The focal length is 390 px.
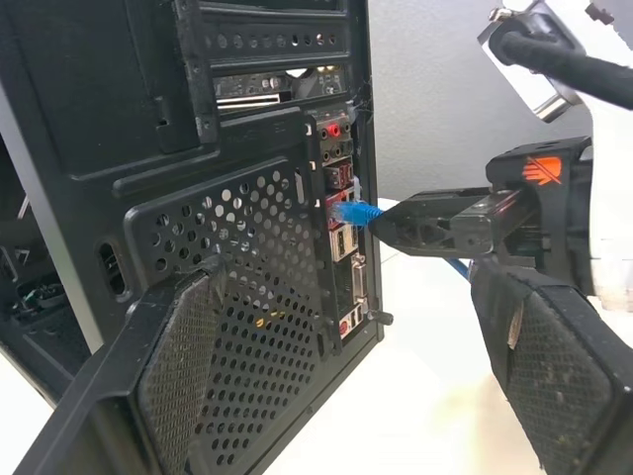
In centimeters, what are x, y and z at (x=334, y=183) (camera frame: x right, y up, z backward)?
(1.1, 3.3, -23.1)

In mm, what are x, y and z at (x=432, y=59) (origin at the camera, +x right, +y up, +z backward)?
(178, 277, -596)

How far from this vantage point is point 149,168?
0.468 ft

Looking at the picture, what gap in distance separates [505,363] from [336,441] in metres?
0.182

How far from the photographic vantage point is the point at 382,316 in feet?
1.001

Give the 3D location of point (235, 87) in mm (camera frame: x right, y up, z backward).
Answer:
(-35, 66, -170)

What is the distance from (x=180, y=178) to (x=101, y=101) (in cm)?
3.8

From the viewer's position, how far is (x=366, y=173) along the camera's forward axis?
25.8cm

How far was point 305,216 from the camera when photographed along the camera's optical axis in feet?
0.704

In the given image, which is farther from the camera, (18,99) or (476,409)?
(476,409)

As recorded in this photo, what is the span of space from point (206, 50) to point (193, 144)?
3.7 centimetres

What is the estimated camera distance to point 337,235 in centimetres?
24.3

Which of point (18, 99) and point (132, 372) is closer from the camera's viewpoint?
point (132, 372)

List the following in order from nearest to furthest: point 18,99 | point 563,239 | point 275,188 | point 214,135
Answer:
point 18,99 → point 563,239 → point 214,135 → point 275,188

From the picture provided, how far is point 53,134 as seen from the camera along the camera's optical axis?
0.118 m

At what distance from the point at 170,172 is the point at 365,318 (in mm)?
189

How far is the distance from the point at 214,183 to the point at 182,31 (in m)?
0.058

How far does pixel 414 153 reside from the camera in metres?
0.675

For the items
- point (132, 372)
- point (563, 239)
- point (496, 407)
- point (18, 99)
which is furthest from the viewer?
point (496, 407)

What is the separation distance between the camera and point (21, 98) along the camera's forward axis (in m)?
0.110

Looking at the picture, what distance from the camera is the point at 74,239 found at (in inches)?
4.98

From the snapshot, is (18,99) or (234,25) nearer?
(18,99)
